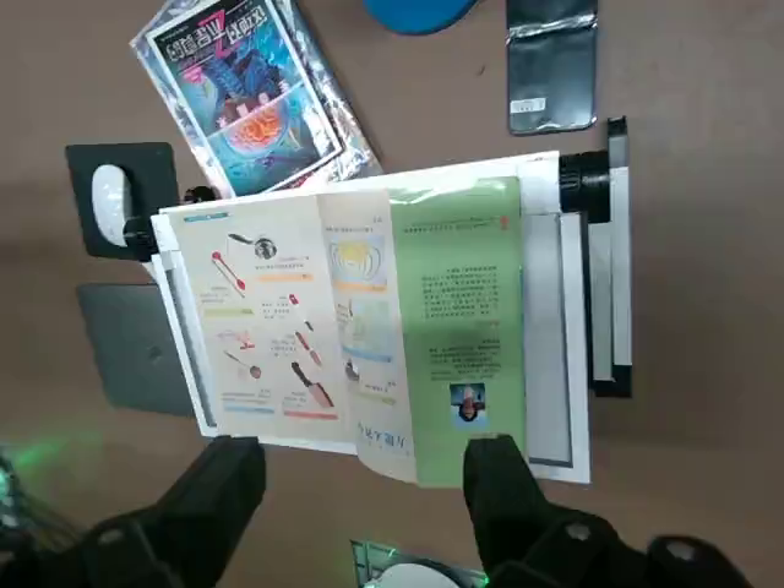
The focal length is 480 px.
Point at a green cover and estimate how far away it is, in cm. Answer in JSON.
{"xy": [458, 238], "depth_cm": 33.0}
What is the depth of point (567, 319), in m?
0.346
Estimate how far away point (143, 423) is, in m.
0.790
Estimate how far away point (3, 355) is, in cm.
90.6
